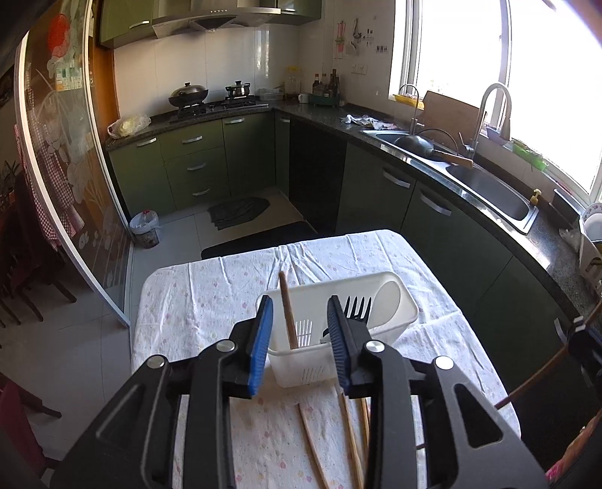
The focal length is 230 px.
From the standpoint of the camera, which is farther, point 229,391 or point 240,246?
point 240,246

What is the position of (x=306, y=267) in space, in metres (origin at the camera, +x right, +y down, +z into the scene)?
(0.014, 0.040, 0.448)

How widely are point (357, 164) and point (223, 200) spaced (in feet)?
4.35

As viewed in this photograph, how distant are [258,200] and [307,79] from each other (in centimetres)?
122.9

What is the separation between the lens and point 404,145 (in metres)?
0.88

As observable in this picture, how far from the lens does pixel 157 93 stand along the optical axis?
1.39 meters

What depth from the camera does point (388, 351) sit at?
2.84 inches

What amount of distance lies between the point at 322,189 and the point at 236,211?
33.21 inches

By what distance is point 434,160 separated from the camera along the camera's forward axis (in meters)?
0.77

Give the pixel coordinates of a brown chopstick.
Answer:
(287, 312)

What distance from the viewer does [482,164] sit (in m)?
0.81

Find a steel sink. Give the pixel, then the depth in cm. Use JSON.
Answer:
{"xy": [493, 192], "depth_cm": 71.6}

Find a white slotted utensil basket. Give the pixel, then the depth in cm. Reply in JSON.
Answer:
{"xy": [380, 285], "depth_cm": 22.6}

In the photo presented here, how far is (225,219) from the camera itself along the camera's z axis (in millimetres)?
1752

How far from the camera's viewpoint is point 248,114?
4.809 ft

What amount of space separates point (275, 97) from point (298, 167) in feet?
3.15

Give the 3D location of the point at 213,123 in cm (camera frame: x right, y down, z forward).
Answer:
(-60.3, -86.9, 139.2)

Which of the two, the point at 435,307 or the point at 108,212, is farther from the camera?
the point at 108,212

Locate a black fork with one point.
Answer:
(356, 313)

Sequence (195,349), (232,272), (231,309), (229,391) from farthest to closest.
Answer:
(232,272) > (231,309) > (195,349) > (229,391)

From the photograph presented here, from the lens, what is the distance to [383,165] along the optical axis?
802 millimetres
